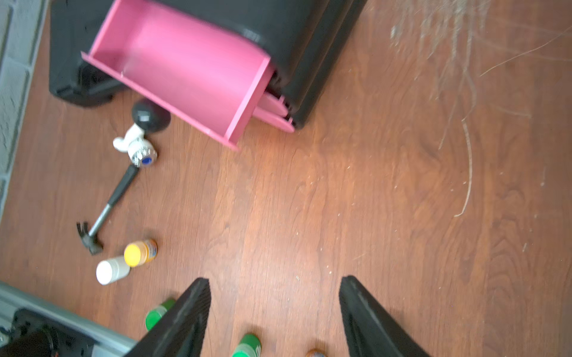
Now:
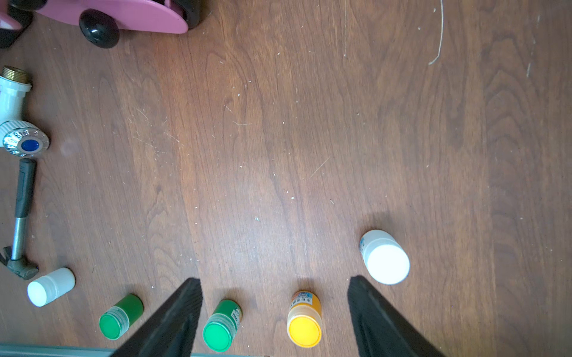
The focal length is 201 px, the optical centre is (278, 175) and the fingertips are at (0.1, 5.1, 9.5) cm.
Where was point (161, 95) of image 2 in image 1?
[254, 161]
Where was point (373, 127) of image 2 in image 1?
[404, 243]
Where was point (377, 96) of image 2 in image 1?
[413, 223]
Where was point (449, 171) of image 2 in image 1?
[455, 298]
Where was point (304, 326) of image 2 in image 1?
out of view
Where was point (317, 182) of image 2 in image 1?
[352, 267]
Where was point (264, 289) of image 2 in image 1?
[286, 337]
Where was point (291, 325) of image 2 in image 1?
out of view
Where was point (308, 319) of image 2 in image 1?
out of view
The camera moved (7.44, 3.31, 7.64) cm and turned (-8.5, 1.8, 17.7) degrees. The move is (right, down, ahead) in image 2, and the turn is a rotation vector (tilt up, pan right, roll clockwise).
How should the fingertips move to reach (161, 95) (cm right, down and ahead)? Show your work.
Same point in image 1: (254, 161)
Lens distortion: small
Without the rotation = (254, 161) rotated by (8.5, -1.8, -17.7) degrees = (239, 140)
Shift in x = 239 − 161 = 78 px
Pixels from centre = 239 − 278 = -39 px
Depth = (focal length × move right − pixels from centre × move ahead) ÷ shift = (201 × 7.44 − (-39) × 7.64) ÷ 78 = (1495.44 − (-297.96)) ÷ 78 = 1793.4 ÷ 78 = 23.0 cm
Right of the camera ≈ -13.3 cm
Down from the camera ≈ -8.6 cm
Offset = (right, down, depth) − fingertips = (-13.3, -8.6, 23.0) − (0.1, 5.1, 9.5) = (-13.4, -13.7, 13.5) cm
Between the fingers? no
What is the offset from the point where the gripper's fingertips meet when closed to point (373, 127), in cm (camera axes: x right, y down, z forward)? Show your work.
Same point in image 1: (404, 243)
Lens distortion: small, but non-square pixels can throw off triangulation
Estimated depth ≈ 18.7 cm
Right of the camera ≈ 8.9 cm
Down from the camera ≈ -4.2 cm
Offset = (right, down, depth) − fingertips = (8.9, -4.2, 18.7) − (0.1, 5.1, 9.5) = (8.8, -9.3, 9.2) cm
Between the fingers? no
